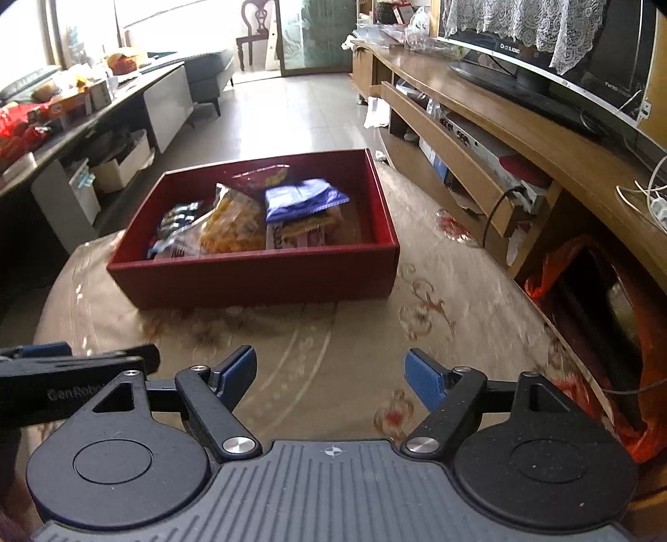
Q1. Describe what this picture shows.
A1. A gripper with two dark jaws faces an open box of packaged items on a covered table in a living room, with a wooden TV stand on the right and a cluttered table on the left.

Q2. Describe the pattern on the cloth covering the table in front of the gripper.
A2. It has a brownish floral pattern with curling stems on a beige background.

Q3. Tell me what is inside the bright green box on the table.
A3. The box on the table is dark red, not green, and it holds several small packaged items.

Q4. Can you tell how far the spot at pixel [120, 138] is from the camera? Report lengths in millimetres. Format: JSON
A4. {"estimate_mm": 789}

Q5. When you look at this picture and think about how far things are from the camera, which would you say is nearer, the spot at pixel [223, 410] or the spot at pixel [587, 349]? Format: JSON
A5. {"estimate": "spot at pixel [223, 410]"}

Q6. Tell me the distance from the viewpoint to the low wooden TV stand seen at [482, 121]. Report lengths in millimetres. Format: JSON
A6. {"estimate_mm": 364}

